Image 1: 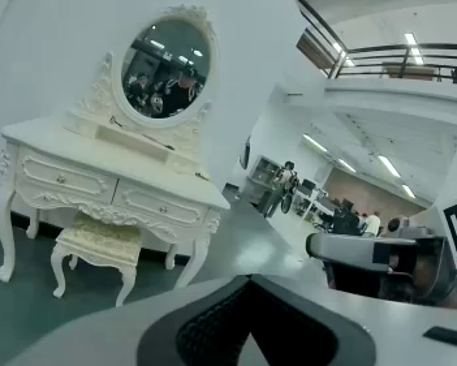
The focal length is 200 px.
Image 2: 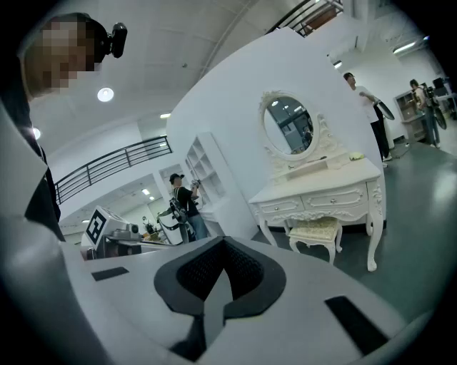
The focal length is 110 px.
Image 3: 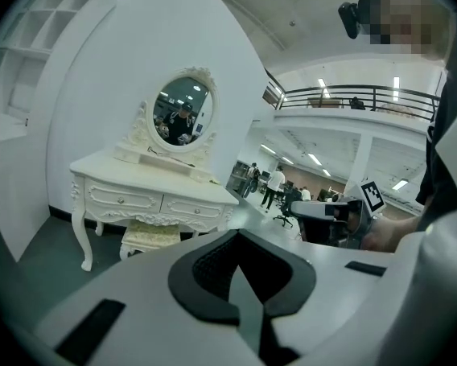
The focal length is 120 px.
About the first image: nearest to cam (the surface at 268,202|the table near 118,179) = The table near 118,179
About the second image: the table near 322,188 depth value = 50 cm
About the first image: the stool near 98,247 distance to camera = 72 cm
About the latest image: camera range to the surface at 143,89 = 59 cm
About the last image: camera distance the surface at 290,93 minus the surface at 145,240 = 198 cm
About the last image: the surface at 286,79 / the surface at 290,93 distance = 207 cm
